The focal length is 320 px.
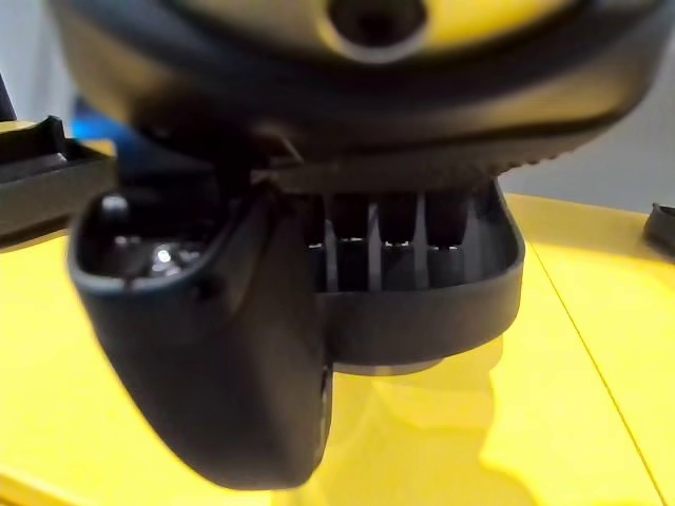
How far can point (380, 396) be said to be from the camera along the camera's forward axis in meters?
0.147

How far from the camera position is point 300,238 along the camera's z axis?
0.061m

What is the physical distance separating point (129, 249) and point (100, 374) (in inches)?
5.27

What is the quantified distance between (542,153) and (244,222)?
0.056 metres

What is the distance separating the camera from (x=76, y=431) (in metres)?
0.122

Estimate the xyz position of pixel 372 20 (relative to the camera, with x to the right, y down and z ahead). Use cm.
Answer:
(0.4, -3.0, 4.0)

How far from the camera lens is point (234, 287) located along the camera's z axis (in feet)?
0.149

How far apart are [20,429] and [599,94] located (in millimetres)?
199

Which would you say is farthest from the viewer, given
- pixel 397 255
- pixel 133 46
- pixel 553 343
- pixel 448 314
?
pixel 553 343

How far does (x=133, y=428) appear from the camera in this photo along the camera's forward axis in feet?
0.411

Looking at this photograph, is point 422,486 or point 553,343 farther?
point 553,343

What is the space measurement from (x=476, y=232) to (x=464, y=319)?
0.169 ft

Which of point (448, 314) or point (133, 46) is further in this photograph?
point (448, 314)

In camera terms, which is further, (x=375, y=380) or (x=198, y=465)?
(x=375, y=380)

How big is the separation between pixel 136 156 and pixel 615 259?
37.6 centimetres

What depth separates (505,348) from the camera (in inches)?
7.05

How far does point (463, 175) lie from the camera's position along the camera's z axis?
0.215 feet

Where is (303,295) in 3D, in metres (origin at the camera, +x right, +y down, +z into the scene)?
(-0.008, 0.007, 0.060)

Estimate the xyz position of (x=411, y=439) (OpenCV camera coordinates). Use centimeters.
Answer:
(2.8, 7.5, 13.2)

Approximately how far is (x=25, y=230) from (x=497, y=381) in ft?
1.068

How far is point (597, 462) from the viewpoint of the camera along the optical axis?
130 millimetres

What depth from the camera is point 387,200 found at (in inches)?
4.47

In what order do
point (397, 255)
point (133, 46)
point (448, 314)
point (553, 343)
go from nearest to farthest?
1. point (133, 46)
2. point (448, 314)
3. point (397, 255)
4. point (553, 343)
